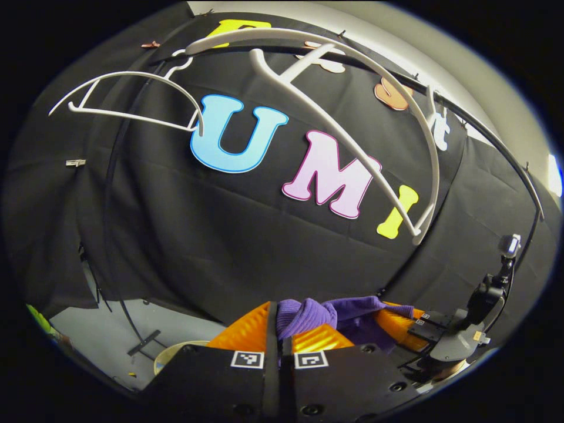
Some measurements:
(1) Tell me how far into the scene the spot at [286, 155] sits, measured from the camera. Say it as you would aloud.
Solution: sixty centimetres
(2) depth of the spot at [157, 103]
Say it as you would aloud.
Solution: forty-eight centimetres
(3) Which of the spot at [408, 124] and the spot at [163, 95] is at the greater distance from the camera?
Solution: the spot at [408, 124]
